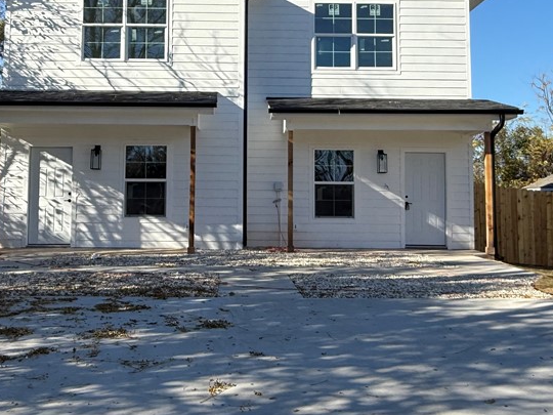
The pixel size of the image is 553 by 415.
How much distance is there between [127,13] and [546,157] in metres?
24.9

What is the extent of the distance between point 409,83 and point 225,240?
520cm

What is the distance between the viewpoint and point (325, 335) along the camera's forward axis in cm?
618

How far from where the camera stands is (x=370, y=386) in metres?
4.81

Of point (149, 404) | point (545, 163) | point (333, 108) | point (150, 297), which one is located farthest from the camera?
point (545, 163)

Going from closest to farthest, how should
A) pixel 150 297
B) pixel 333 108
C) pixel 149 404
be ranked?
1. pixel 149 404
2. pixel 150 297
3. pixel 333 108

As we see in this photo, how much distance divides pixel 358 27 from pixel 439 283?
6634 mm

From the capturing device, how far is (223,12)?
12.8 m

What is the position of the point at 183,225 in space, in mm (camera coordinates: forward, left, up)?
(12877, 1923, -358)

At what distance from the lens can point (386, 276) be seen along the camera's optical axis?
31.9 feet

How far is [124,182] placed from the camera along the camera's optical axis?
12757 mm

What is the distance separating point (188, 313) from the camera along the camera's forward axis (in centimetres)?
698

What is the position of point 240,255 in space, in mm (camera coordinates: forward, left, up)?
(11746, 693, -869)

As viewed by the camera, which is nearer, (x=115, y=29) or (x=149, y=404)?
(x=149, y=404)

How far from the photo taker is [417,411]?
4372 mm

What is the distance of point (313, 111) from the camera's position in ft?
39.6

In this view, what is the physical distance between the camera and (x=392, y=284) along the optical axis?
9.00 metres

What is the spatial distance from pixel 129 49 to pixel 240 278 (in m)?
6.12

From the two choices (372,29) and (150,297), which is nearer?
(150,297)

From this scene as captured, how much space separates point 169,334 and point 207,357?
0.81 m

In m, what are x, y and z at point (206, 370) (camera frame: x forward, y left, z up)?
(5.06, 0.56, -1.27)

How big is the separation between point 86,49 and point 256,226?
17.0ft

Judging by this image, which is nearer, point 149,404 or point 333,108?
point 149,404
